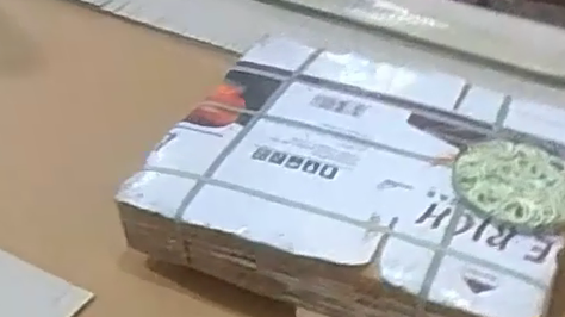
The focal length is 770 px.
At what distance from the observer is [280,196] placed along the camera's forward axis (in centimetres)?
89.9

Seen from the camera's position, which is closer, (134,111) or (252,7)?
(134,111)

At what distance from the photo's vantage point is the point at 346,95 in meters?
1.071

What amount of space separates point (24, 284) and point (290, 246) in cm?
32.1

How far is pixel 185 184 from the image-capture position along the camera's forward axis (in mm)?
920

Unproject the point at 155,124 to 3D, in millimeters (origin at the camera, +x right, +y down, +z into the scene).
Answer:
(-177, -47, 1087)

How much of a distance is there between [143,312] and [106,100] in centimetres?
37.1

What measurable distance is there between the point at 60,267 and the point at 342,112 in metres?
0.412

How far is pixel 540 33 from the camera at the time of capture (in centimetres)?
136.5

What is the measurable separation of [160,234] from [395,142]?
1.036 feet

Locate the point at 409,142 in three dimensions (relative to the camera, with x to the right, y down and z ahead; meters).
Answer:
(0.162, -0.021, 0.975)

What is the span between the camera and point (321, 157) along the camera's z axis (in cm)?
95.2

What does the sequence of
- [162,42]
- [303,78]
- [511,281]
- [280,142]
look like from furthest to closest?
[162,42]
[303,78]
[280,142]
[511,281]

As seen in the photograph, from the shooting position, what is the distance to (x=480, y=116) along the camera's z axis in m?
1.044

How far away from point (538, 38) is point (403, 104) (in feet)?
1.455

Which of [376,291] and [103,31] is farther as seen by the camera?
[103,31]

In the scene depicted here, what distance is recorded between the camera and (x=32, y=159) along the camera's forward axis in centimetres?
105.0

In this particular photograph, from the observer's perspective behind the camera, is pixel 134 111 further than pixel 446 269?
Yes

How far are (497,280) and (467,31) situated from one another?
27.94 inches

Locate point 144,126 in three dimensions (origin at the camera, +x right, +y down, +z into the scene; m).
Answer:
(-0.191, -0.043, 1.080)

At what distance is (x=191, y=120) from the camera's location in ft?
3.340

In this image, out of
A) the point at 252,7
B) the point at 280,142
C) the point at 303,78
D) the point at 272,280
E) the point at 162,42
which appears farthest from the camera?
the point at 252,7

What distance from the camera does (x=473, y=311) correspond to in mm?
768
